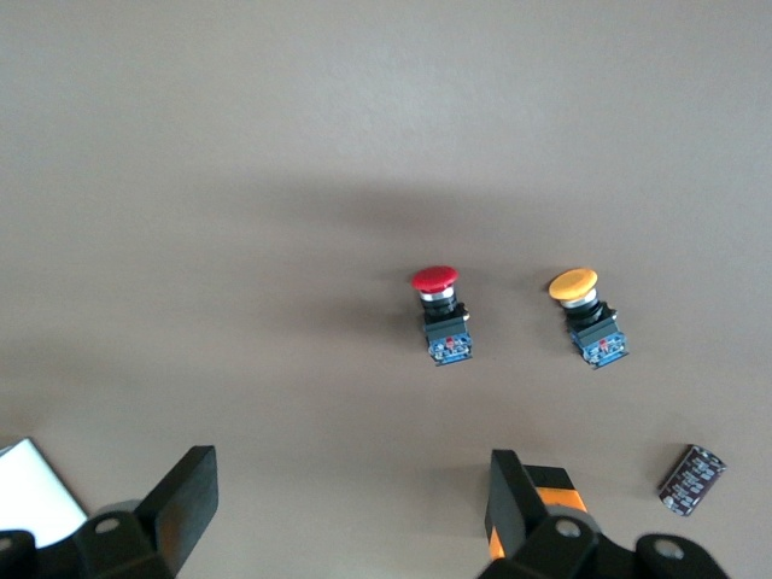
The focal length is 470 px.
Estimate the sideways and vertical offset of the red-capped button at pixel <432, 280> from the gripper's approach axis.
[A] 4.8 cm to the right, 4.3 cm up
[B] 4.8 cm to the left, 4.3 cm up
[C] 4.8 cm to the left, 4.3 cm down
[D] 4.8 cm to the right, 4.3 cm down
A
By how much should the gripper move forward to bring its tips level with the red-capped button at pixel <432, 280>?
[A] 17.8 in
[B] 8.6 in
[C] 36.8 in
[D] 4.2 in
B
